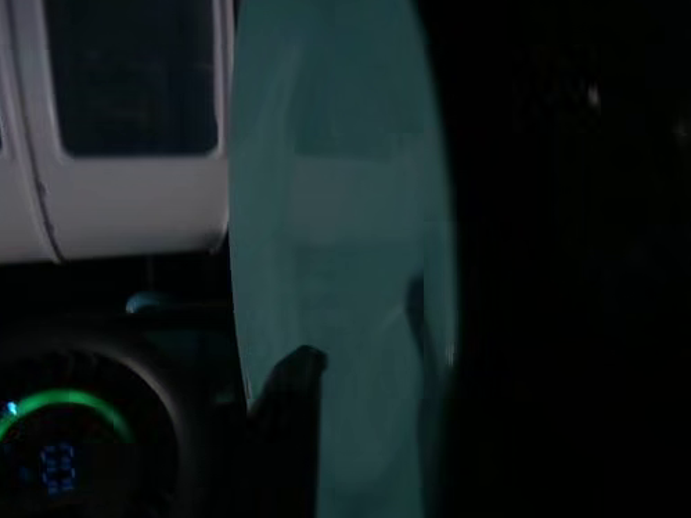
Looking through the camera, the point at [284, 110] is about 19 cm away.
The distance of the point at [89, 200] from the point at [33, 9] is about 9 cm.
Relative to the camera, the point at [33, 208] sits at a depth of 29 cm.
Of the two, the point at [6, 3] and the point at [89, 200], the farther is the point at [89, 200].
Measured from the camera, the point at [6, 182] is 28 cm away.
Measured point to point, the point at [6, 3] and the point at [284, 110] are 16 cm apart.
Measured from the camera, the point at [33, 9] is 26 cm away.
